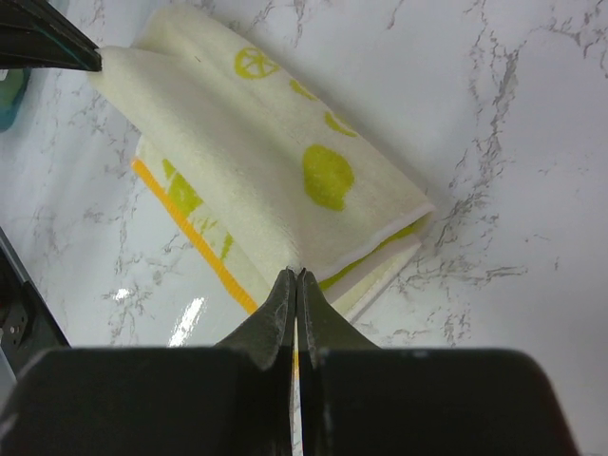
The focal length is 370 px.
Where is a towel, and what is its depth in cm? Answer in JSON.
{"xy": [273, 185], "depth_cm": 18.5}
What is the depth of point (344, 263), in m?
0.169
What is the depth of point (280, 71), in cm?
23.5
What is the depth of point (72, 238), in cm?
42.1
